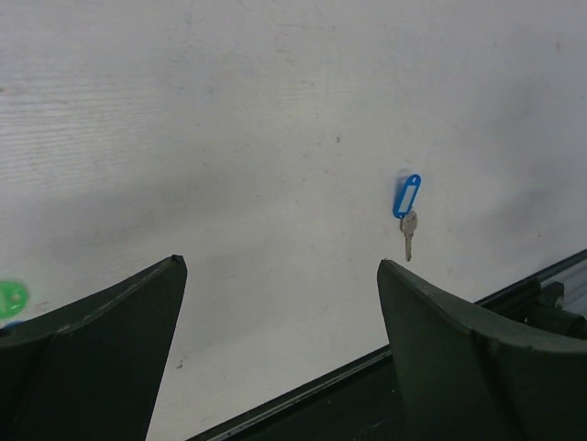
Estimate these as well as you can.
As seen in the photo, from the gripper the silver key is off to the right.
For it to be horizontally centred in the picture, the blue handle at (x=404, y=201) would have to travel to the left.
